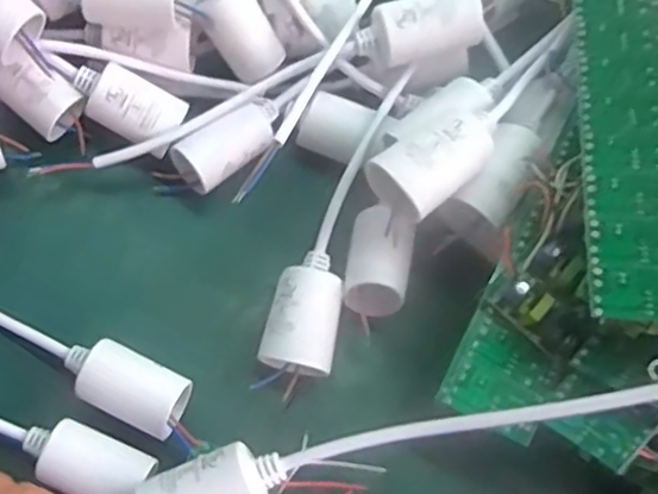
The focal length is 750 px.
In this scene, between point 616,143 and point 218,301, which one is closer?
point 616,143

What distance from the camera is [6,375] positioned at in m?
0.376

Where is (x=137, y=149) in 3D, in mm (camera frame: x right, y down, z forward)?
(-90, -46, 342)

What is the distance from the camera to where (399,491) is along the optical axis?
0.325m

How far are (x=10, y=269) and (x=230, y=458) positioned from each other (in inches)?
5.94

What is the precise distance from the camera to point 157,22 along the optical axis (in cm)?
34.8

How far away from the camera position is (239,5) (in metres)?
0.349

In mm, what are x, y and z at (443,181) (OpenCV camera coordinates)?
(43, -25, 314)

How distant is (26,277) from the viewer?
1.095ft

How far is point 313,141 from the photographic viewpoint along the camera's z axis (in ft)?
1.199

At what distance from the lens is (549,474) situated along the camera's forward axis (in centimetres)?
33.8

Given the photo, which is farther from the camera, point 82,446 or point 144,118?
point 144,118

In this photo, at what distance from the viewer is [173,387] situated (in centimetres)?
29.4

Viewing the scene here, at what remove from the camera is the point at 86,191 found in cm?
35.3

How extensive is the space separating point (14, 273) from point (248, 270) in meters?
0.110

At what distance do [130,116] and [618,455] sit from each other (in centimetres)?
24.5

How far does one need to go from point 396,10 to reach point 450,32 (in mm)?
26

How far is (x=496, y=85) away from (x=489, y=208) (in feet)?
0.189

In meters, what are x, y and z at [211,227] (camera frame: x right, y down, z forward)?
(-0.058, -0.009, 0.358)

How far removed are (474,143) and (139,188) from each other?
0.155m
